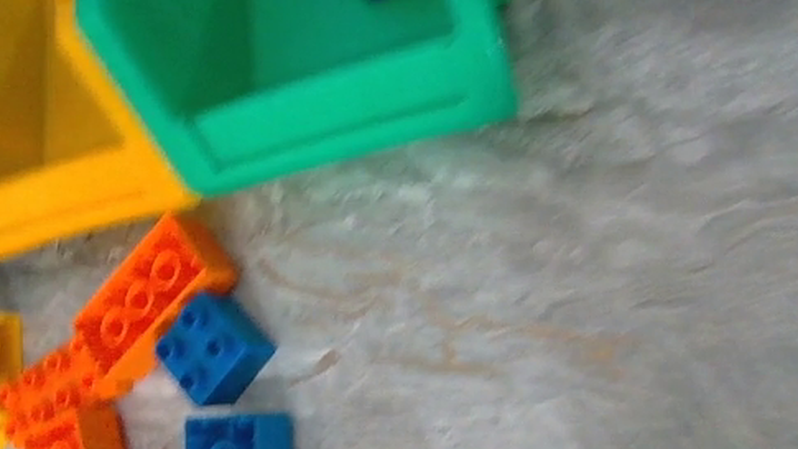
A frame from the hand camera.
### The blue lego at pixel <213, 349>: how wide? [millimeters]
35 millimeters.

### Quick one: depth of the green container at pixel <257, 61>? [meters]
0.261 meters.

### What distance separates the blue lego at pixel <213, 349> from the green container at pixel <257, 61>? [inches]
4.7 inches.

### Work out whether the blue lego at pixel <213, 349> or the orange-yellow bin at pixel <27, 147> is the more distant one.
The orange-yellow bin.

